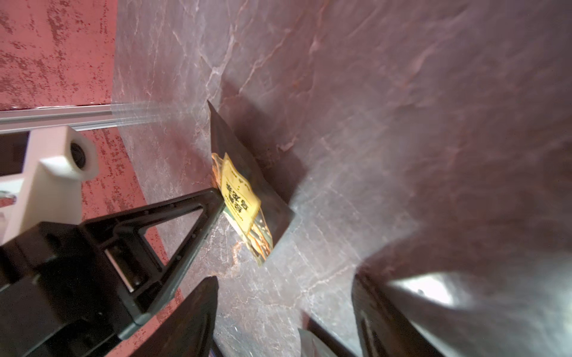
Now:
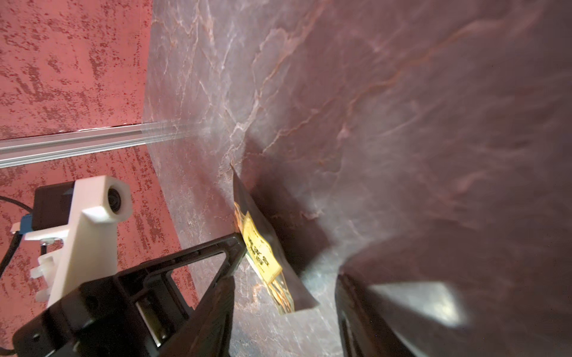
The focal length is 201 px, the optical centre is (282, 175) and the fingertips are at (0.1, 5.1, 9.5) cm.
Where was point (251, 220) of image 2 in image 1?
[229, 161]
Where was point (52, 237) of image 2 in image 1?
[3, 190]
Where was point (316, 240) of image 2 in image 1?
[292, 171]
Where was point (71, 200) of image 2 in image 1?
[25, 149]
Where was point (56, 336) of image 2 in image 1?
[12, 271]
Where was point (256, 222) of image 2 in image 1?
[234, 160]
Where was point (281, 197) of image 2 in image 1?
[258, 136]
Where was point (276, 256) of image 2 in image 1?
[255, 190]
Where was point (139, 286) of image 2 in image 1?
[108, 234]
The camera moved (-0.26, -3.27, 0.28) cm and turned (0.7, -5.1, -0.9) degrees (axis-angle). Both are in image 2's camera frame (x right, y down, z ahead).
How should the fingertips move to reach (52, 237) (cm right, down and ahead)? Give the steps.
Same point in image 1: (3, 190)
Lens distortion: small
Without the rotation = (3, 190) rotated by (-0.7, 5.1, 0.9) degrees = (49, 187)
Disparity in y = 187 − 237 = -50 px
Pixels from centre = 187 − 175 = 12 px
Depth = (focal length × move down − pixels from centre × move ahead) ÷ disparity = (201 × (-3.27) − 12 × 0.28) ÷ (-50) = (-657.27 − 3.36) ÷ (-50) = -660.63 ÷ (-50) = 13.2 cm
Right of the camera ≈ -15.1 cm
Down from the camera ≈ 3.8 cm
From the fingertips = (right, down, depth) − fingertips = (-15.1, 3.8, 13.2) − (0.1, 5.1, 9.5) = (-15.2, -1.3, 3.7) cm
Would the fingertips close on that exact spot? no
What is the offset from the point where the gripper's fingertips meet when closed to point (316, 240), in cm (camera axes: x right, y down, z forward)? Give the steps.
Same point in image 1: (292, 171)
Lens distortion: small
Without the rotation = (292, 171) rotated by (-0.7, 5.1, 0.9) degrees = (310, 174)
Disparity in y = 174 − 240 = -66 px
Pixels from centre = 174 − 175 = -1 px
Depth = (focal length × move down − pixels from centre × move ahead) ÷ disparity = (201 × (-3.27) − (-1) × 0.28) ÷ (-66) = (-657.27 − (-0.28)) ÷ (-66) = -656.99 ÷ (-66) = 10.0 cm
Right of the camera ≈ 1.7 cm
Down from the camera ≈ 3.0 cm
From the fingertips = (right, down, depth) − fingertips = (1.7, 3.0, 10.0) − (0.1, 5.1, 9.5) = (1.6, -2.1, 0.5) cm
Would the fingertips close on that exact spot? maybe
